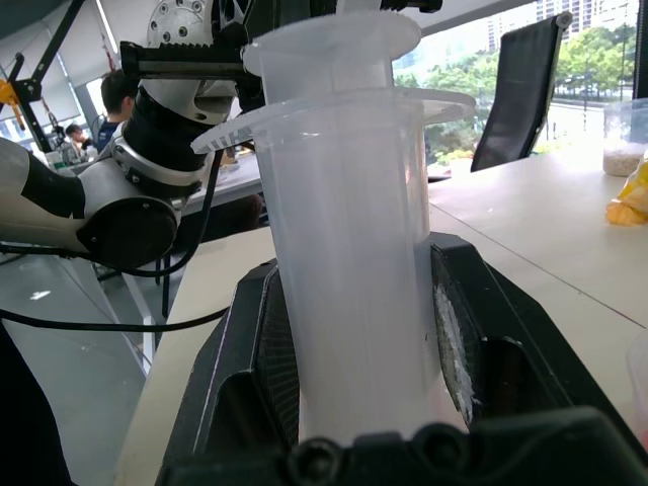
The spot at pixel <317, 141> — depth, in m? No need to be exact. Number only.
0.07
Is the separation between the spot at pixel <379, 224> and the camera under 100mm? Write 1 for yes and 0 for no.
1
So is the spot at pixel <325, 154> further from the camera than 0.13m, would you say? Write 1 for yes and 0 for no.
0
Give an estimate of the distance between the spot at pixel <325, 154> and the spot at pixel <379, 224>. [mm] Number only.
16
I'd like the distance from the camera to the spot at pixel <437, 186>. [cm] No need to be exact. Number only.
72
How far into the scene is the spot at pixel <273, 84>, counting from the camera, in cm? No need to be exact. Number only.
8
